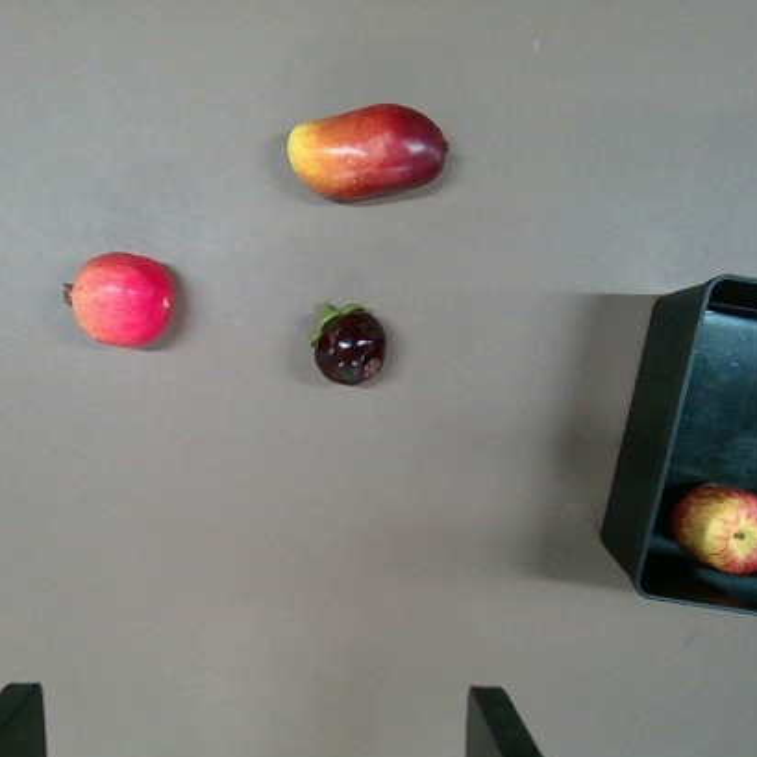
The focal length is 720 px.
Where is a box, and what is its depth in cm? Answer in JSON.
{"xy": [744, 402], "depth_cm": 61.0}
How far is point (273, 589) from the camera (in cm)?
66.2
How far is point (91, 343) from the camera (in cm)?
62.9
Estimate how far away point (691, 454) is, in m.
0.62
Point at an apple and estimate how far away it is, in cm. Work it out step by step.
Position in the image: (724, 526)
Edges: (709, 565), (746, 490)
Size in pixels = sqrt((746 - 709)^2 + (565 - 490)^2) = 84 px
Physical size ≈ 6.6 cm
Depth = focal length * physical size / size in pixels = 720 * 6.6 / 84 = 56.6 cm
